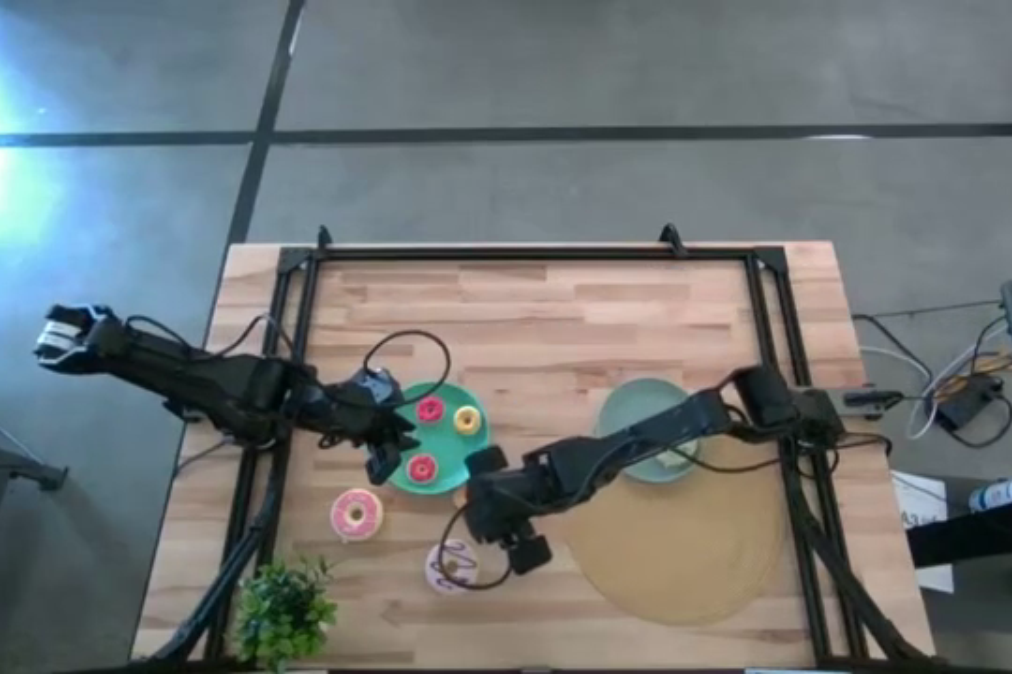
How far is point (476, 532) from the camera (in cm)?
80.4
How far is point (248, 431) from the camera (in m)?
0.90
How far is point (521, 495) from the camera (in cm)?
75.3
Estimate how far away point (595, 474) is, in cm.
72.4
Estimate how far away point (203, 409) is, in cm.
86.6
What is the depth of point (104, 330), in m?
0.70
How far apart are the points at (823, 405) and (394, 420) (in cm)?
64.5
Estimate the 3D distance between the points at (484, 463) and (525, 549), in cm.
13.4
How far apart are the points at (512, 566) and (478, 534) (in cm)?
8.3
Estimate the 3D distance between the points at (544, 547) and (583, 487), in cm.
17.8
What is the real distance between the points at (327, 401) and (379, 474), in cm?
14.3
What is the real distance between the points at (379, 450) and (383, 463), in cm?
2.2
